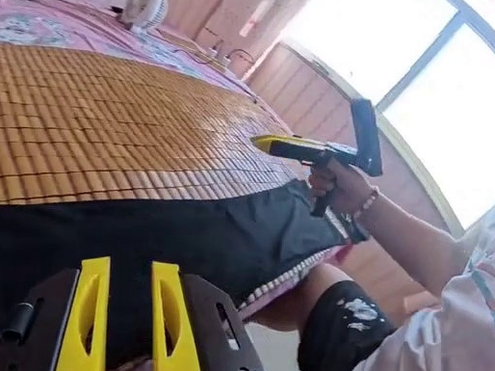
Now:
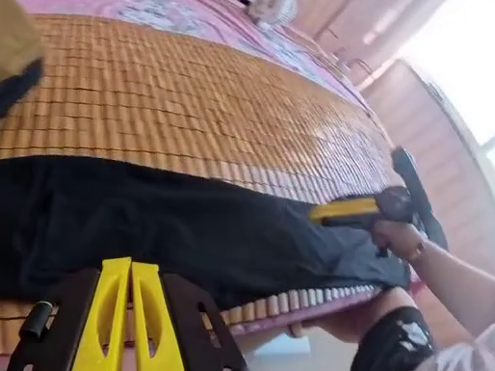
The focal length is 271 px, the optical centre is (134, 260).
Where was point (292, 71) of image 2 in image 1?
[169, 70]
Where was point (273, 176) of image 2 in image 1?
[157, 178]
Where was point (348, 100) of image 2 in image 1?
[231, 90]
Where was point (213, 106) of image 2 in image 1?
[77, 114]
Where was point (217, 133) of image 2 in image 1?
[83, 142]
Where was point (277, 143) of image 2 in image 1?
[157, 141]
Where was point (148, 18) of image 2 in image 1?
[9, 36]
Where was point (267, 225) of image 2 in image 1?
[154, 234]
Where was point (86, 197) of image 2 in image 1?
out of view
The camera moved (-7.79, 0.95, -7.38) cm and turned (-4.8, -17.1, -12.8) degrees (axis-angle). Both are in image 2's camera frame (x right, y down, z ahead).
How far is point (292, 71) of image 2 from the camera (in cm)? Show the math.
In image 1: (169, 70)
Lens distortion: too large to triangulate
Depth ≈ 84.5 cm
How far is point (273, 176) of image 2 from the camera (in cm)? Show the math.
In image 1: (157, 178)
Lens distortion: too large to triangulate
Depth ≈ 52.6 cm
